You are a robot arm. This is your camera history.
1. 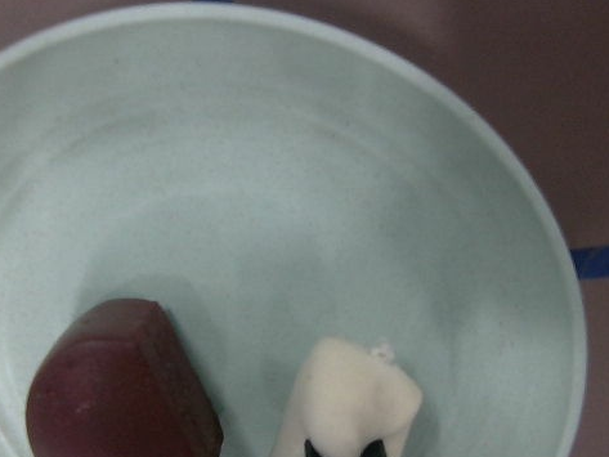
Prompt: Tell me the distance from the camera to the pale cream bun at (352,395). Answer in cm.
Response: 16.3 cm

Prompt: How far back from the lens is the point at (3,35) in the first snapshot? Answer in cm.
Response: 15.9 cm

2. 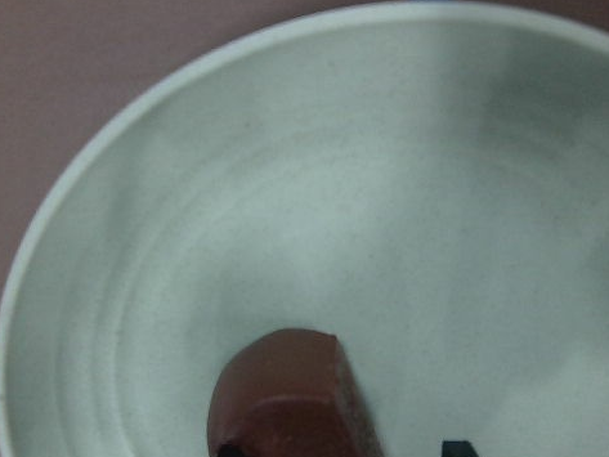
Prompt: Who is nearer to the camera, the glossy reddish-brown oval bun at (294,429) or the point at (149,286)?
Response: the glossy reddish-brown oval bun at (294,429)

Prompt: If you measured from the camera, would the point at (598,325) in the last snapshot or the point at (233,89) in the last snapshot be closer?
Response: the point at (233,89) in the last snapshot

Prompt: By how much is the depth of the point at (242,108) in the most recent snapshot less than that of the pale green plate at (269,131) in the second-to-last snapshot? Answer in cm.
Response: 2.8 cm

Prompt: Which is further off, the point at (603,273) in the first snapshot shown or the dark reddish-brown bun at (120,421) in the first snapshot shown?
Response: the point at (603,273) in the first snapshot shown

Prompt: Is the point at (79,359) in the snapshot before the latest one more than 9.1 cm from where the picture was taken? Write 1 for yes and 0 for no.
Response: 1

